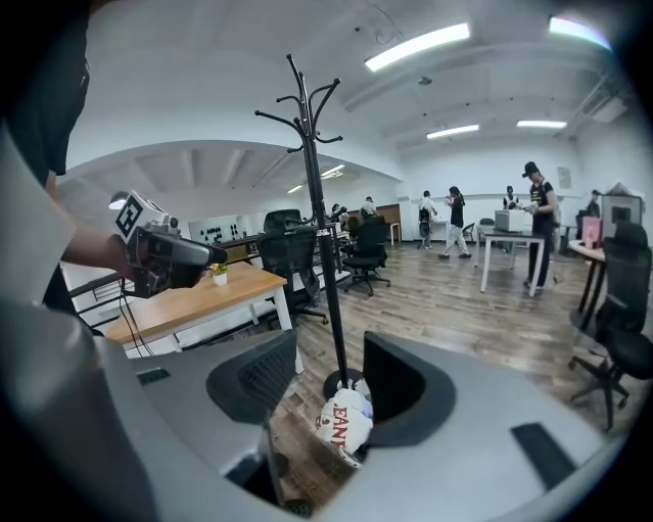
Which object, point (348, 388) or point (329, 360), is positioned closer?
point (348, 388)

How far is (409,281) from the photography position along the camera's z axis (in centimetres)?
220.4

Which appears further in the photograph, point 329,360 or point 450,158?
point 450,158

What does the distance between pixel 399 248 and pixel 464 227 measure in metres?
2.120

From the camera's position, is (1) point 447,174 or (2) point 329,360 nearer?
(2) point 329,360

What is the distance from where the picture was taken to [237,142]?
4.555 feet

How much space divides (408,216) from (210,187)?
755.6cm

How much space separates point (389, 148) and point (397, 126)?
71.6 cm

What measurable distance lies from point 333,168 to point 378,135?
76.77 inches

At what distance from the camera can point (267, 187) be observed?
5.935m

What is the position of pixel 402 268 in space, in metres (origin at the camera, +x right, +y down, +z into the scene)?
(1.459, 0.140, 2.802)

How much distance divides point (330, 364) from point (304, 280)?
2.405 feet

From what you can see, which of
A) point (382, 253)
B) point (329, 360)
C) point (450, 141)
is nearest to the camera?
point (329, 360)

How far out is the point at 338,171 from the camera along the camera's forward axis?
5082 millimetres

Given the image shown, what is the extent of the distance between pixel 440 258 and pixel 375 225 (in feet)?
6.116

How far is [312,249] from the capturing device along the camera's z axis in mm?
1380

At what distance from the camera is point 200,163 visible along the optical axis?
11.634ft

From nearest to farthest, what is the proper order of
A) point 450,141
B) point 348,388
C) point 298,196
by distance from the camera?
point 348,388 → point 450,141 → point 298,196

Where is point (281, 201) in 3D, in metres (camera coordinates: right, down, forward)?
(-1.902, -2.502, 6.162)

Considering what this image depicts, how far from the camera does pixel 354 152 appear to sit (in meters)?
2.723

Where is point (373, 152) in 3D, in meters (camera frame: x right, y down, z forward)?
(1.124, -2.613, 3.184)

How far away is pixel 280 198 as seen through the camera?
6138 mm

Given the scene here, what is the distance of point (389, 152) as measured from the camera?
371.8 centimetres
